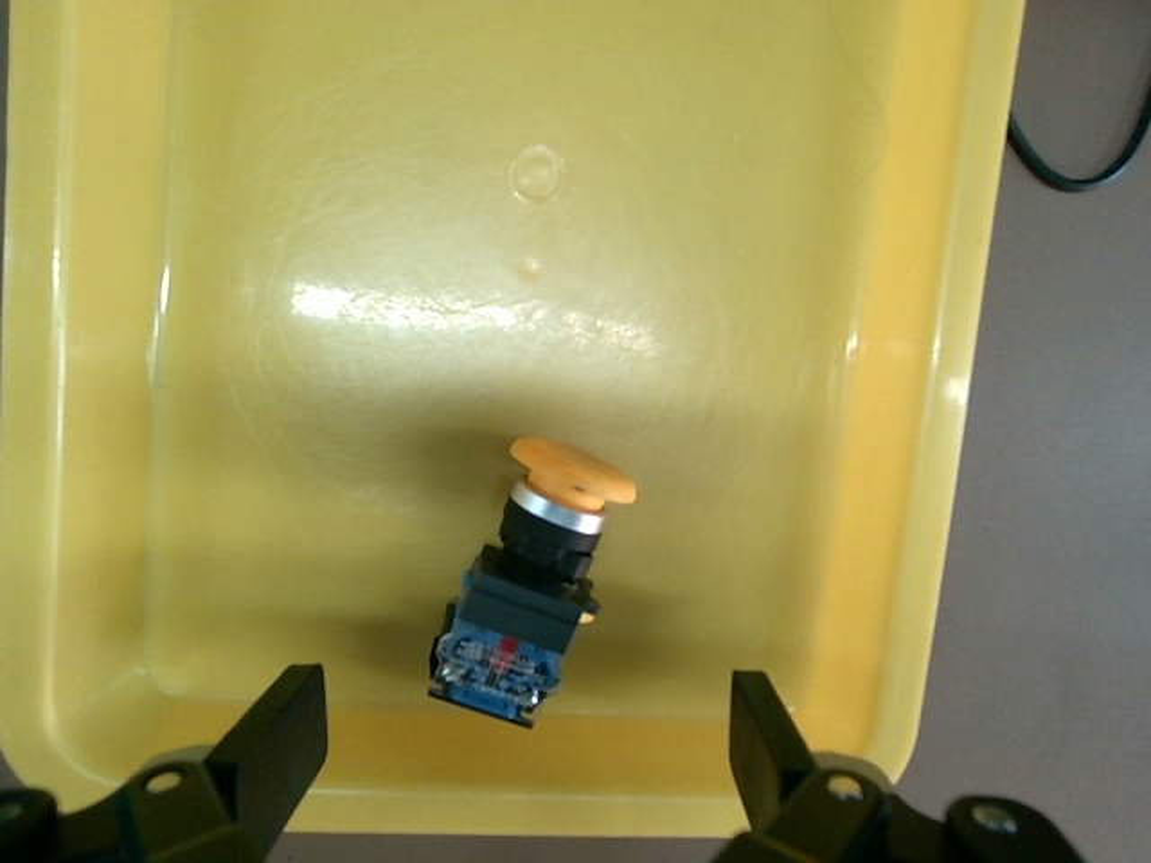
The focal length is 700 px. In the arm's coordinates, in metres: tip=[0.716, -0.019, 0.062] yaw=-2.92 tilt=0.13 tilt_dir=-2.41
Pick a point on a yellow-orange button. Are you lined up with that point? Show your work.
Yellow-orange button: pixel (529, 576)
Where the gripper would land: (526, 638)
Error right in the image ≈ 0.001 m
Error up in the image ≈ 0.017 m
Image right, in the arm's axes = (cos(yaw), sin(yaw)) = (cos(-2.92), sin(-2.92)) = (-0.976, -0.220)
Image up, in the arm's axes = (-sin(yaw), cos(yaw)) = (0.220, -0.976)
Move = error right · image right + error up · image up = 0.001 · (-0.976, -0.220) + 0.017 · (0.220, -0.976) = (0.003, -0.017) m
New position = tip + move = (0.716, -0.019) + (0.003, -0.017) = (0.719, -0.036) m
Distance to move = √(0.003² + (-0.017)²) = 0.017 m
Lined up (within 0.02 m)? 0.017 < 0.02, so yes
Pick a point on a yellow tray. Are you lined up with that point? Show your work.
Yellow tray: pixel (362, 216)
Where the gripper would land: (526, 638)
Error right in the image ≈ -0.047 m
Error up in the image ≈ 0.123 m
Image right, in the arm's axes = (cos(yaw), sin(yaw)) = (cos(-2.92), sin(-2.92)) = (-0.976, -0.220)
Image up, in the arm's axes = (-sin(yaw), cos(yaw)) = (0.220, -0.976)
Move = error right · image right + error up · image up = -0.047 · (-0.976, -0.220) + 0.123 · (0.220, -0.976) = (0.073, -0.110) m
New position = tip + move = (0.716, -0.019) + (0.073, -0.110) = (0.789, -0.129) m
Distance to move = √(0.073² + (-0.110)²) = 0.132 m
Lined up (within 0.02 m)? 0.132 ≥ 0.02, so no
